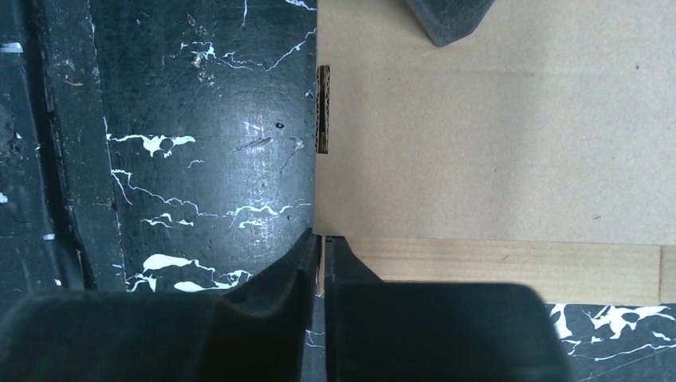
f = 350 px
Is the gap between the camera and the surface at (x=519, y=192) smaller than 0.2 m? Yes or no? yes
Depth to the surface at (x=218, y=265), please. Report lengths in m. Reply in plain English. Close to 0.187 m.
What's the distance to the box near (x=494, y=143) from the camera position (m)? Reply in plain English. That's 0.121 m.
